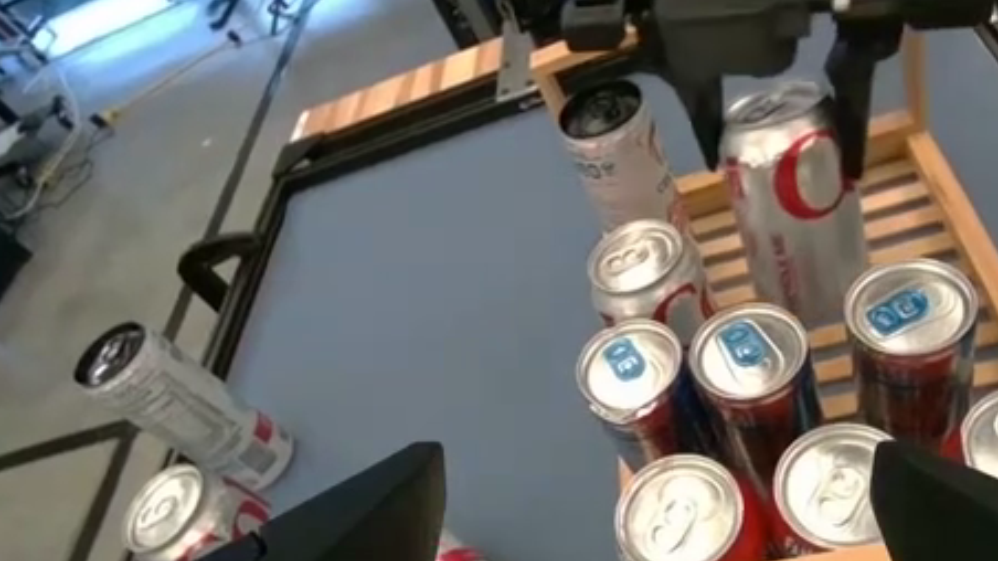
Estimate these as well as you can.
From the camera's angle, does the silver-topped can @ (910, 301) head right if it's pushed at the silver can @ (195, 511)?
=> no
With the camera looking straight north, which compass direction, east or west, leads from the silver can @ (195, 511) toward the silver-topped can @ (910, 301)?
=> east
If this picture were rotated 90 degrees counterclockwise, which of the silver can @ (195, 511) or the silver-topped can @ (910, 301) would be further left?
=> the silver-topped can
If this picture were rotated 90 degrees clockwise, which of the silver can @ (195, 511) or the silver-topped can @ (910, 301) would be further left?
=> the silver can
